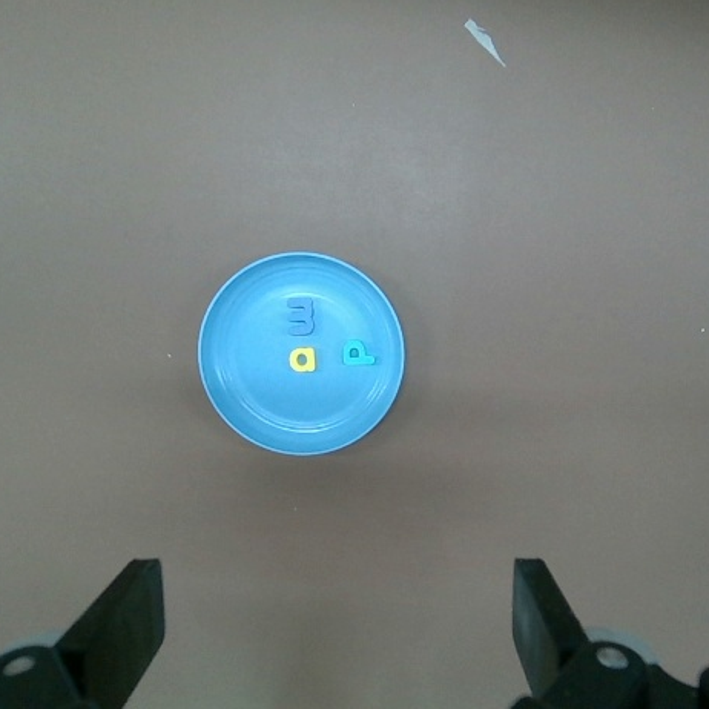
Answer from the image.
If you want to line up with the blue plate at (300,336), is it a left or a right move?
left
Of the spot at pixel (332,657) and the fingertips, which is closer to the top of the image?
The fingertips.
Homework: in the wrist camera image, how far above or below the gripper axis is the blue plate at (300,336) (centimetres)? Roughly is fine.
up by 4
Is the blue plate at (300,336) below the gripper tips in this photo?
No.
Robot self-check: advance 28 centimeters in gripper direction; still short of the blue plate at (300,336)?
Yes.
